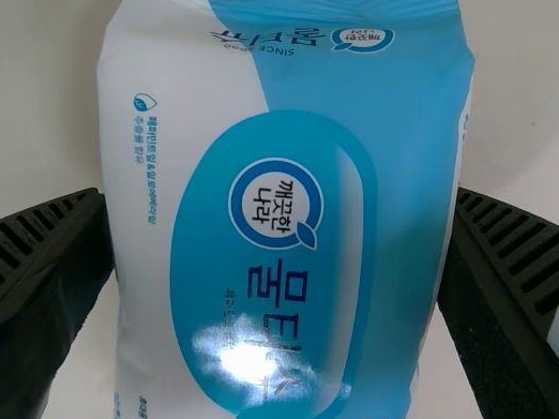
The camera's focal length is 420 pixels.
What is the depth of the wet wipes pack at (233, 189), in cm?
8.9
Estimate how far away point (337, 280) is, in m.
0.089
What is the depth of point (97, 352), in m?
0.157
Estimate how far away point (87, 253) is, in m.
0.096
